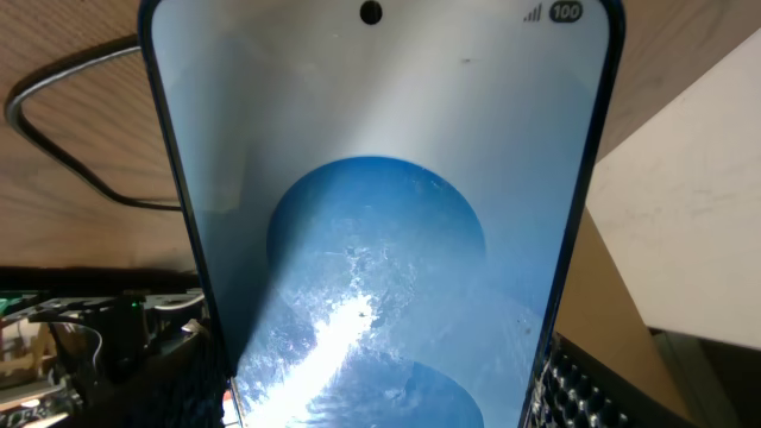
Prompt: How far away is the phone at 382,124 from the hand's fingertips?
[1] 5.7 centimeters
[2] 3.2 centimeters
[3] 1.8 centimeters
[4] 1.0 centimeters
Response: [1] 5.7 centimeters

